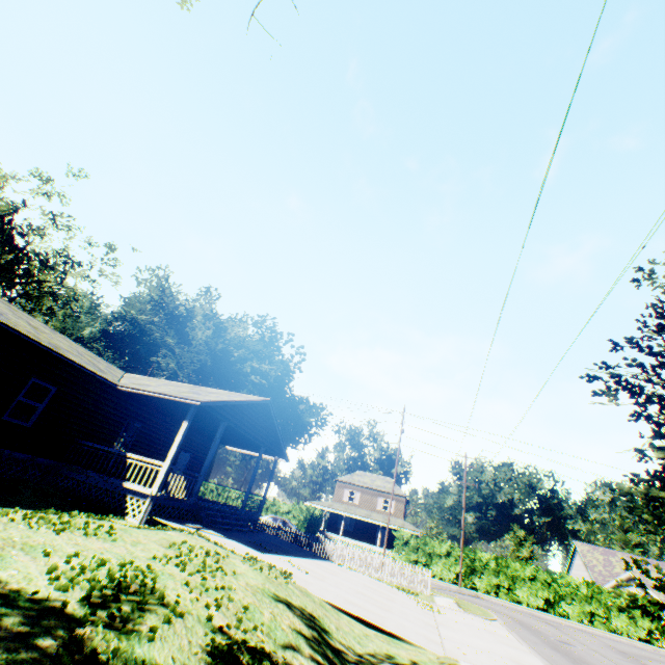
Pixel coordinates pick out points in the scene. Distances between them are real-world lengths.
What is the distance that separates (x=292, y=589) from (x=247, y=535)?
8.84 metres

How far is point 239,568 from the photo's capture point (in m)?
7.86

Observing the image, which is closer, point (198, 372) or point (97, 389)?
point (97, 389)

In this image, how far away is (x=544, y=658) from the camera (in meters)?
11.6

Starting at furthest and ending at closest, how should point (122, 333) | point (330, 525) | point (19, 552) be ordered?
point (122, 333) > point (330, 525) > point (19, 552)

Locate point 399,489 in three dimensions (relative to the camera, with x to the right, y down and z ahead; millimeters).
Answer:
(9751, 22903, 48375)

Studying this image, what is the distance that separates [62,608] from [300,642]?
395cm

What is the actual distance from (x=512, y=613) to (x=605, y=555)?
29.6 meters

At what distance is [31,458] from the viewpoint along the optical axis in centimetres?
1254

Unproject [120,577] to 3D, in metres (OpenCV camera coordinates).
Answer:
(-3.27, 3.76, 5.11)

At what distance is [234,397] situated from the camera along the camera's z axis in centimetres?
1658

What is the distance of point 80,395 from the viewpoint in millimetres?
14156

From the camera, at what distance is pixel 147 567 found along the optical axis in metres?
5.98

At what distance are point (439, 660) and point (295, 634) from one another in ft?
15.5

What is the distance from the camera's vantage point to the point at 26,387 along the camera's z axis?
12219mm

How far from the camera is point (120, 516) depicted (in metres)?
11.5

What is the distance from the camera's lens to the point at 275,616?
6227mm

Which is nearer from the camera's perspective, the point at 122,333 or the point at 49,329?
the point at 49,329

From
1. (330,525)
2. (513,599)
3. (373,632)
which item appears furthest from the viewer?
(330,525)

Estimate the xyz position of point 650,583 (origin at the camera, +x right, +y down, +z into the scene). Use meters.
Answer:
(35.56, 28.02, 37.12)

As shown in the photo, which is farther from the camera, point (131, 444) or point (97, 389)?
point (131, 444)

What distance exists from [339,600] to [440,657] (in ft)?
10.2

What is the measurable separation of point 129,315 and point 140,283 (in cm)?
793
